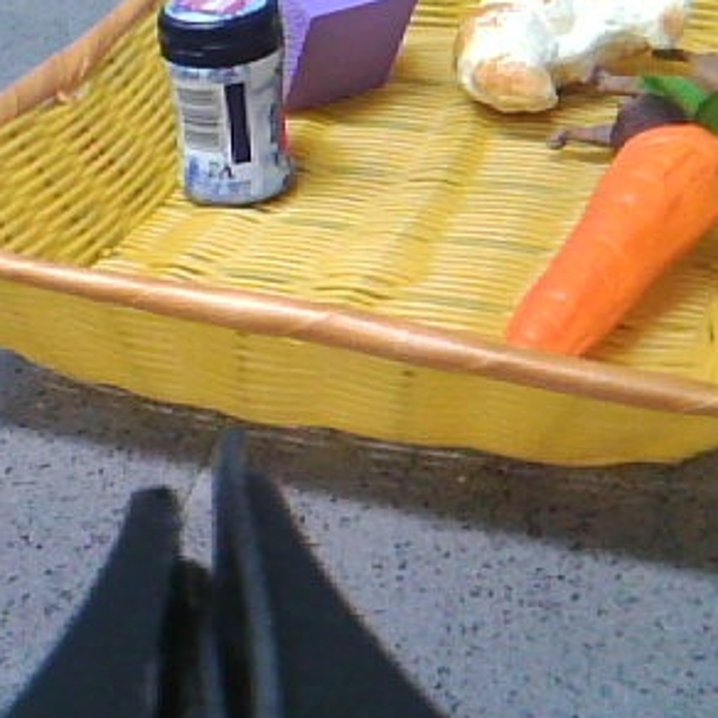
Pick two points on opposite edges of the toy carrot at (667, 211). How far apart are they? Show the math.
Physical span ≈ 3.6 cm
Edges: (604, 173), (703, 233)
Span in pixels = √((703 - 604)² + (233 - 173)²) = 116 px
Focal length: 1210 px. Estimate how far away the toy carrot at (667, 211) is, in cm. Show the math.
Depth = focal length × physical span / span in pixels = 1210 × 3.6 / 116 = 37.6 cm
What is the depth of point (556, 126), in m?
0.531
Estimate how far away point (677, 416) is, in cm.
29.3
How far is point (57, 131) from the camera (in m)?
0.470
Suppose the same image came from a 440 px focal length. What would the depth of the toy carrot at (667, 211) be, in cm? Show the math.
Depth = focal length × physical span / span in pixels = 440 × 3.6 / 116 = 13.7 cm
